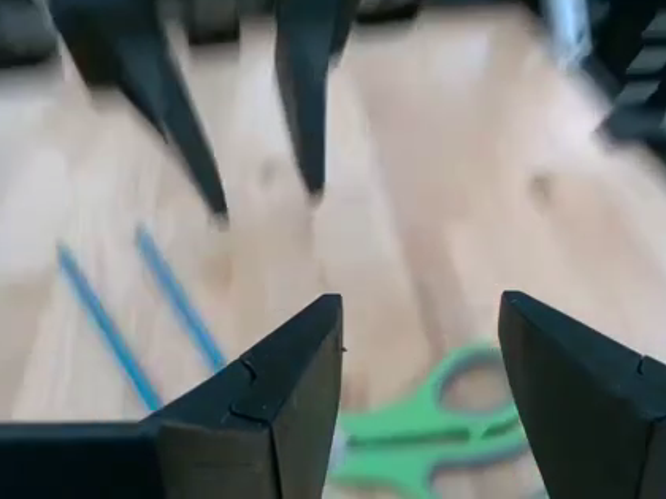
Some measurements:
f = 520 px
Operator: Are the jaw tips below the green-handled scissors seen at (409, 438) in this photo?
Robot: No.
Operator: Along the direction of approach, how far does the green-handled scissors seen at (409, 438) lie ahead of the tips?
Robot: 6.8 cm.
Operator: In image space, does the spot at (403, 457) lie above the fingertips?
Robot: No.
